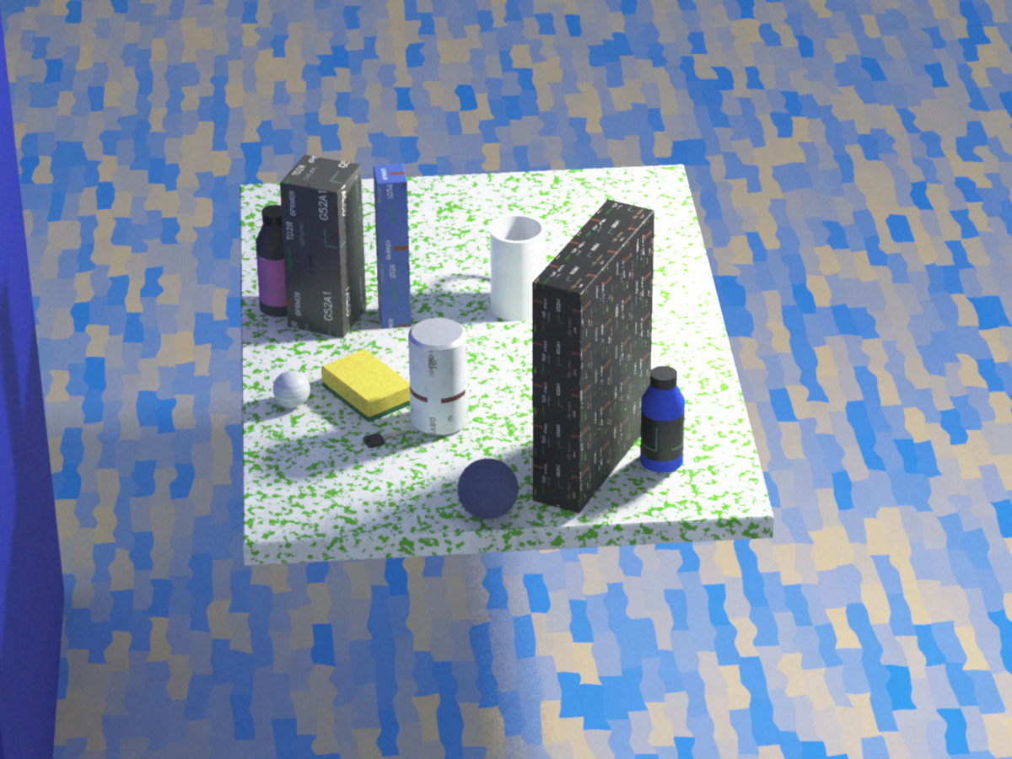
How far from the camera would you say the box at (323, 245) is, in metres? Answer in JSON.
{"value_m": 3.59}
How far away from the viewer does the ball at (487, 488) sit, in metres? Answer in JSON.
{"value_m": 3.30}
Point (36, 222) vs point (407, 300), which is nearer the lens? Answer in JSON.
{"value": "point (407, 300)"}
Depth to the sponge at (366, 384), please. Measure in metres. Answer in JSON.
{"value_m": 3.52}
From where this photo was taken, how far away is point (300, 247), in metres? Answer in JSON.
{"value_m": 3.60}
